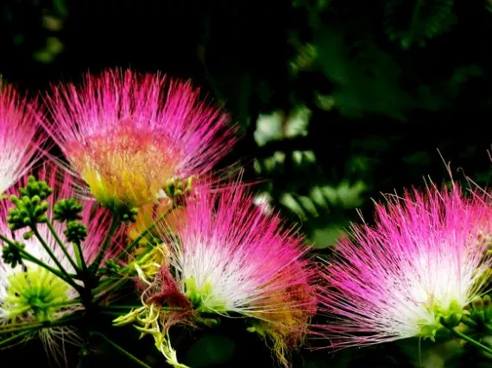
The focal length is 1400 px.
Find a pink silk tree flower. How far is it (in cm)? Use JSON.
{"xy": [135, 134], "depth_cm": 35.7}
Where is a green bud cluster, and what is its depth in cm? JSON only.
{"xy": [29, 205], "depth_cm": 34.4}
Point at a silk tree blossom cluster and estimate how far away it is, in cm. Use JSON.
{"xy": [419, 265], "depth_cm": 33.3}
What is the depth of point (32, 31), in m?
0.455
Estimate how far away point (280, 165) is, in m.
0.425
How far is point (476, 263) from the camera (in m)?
0.327
